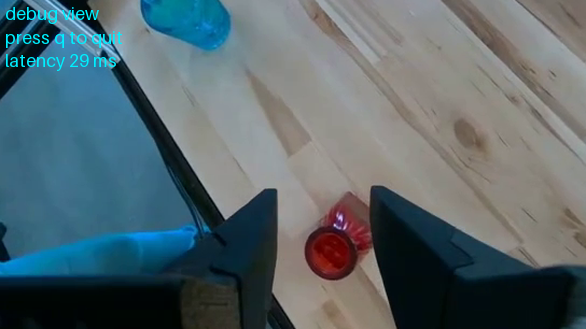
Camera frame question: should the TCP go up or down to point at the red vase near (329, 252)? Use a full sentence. Per the wrist feed, pointing the jaws at the red vase near (329, 252) needs a move down.
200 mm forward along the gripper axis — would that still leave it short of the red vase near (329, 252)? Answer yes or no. no
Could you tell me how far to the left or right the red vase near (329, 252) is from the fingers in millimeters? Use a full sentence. The left/right gap between the gripper fingers and the red vase near (329, 252) measures 17 mm right.
